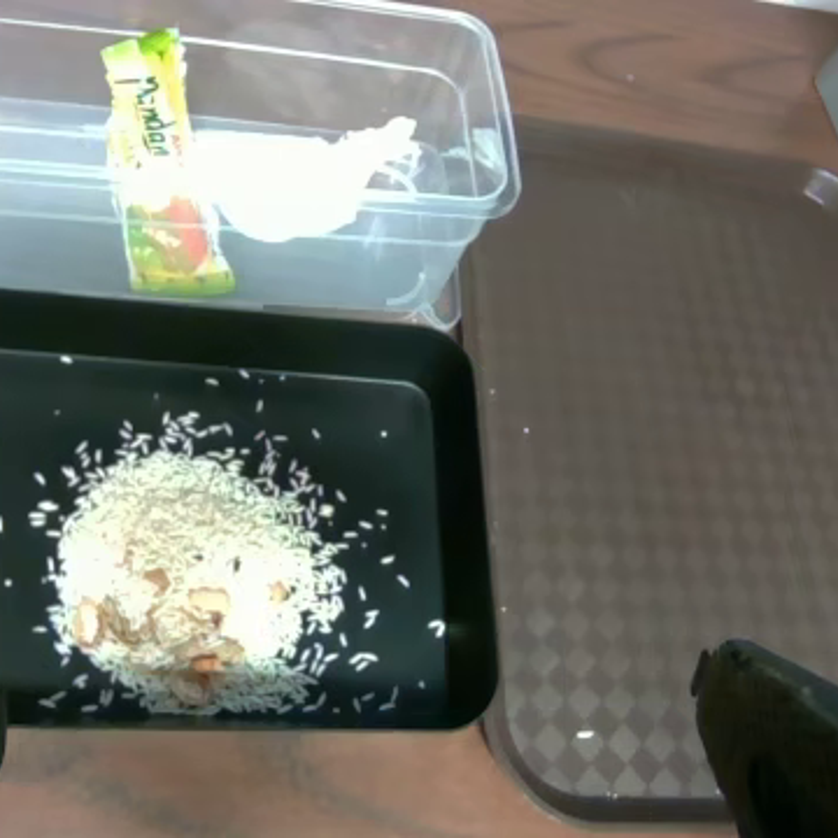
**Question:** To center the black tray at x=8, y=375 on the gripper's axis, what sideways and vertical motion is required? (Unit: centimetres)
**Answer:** Go 16.3 centimetres left and 6.9 centimetres down.

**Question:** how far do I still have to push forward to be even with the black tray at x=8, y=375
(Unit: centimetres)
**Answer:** That'd be 26.7 centimetres.

